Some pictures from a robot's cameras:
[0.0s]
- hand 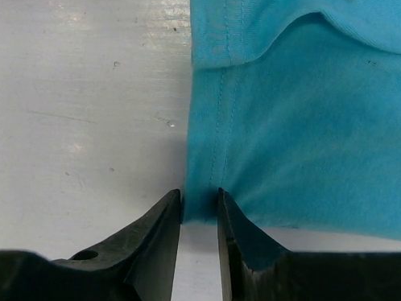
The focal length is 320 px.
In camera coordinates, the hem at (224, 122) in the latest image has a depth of 5 inches.
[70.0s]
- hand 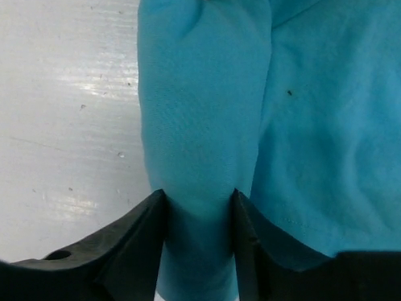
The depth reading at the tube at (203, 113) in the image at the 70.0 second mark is 5 inches.
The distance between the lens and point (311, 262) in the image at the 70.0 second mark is 3 inches.
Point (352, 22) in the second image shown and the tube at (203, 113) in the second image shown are 4 inches apart.
